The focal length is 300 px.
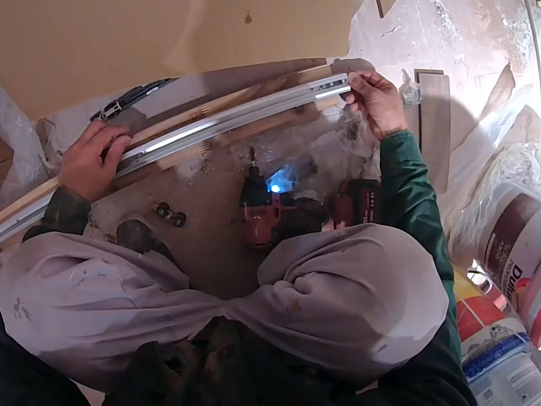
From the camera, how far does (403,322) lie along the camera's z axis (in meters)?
0.201

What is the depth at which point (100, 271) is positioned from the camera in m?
0.241

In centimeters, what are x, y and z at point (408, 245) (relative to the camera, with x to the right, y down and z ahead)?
(12.3, 3.5, 24.7)

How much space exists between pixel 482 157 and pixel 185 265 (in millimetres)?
722

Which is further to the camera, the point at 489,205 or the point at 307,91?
the point at 489,205

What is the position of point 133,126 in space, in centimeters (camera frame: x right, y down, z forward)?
(-23.9, -14.0, 48.5)

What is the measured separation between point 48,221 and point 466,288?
75.7cm

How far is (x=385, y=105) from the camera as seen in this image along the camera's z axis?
423mm

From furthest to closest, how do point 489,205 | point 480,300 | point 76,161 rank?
point 489,205, point 480,300, point 76,161

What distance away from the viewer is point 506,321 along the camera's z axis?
0.388 metres

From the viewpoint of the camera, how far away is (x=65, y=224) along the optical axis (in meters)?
0.350

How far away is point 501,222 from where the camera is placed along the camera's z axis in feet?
1.768

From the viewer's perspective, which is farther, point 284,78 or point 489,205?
point 489,205

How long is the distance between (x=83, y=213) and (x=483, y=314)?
0.714m

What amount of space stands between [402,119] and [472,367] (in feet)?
1.353

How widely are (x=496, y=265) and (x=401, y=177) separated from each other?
40.1 cm

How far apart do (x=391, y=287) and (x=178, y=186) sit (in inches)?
17.28

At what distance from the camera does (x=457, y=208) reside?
0.624 m

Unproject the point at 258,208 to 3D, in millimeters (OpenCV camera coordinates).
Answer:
(-20, 9, 512)

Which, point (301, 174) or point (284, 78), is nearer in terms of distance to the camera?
point (284, 78)

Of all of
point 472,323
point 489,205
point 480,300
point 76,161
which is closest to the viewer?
point 76,161

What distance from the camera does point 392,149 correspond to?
0.431 metres

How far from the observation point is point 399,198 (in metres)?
0.405
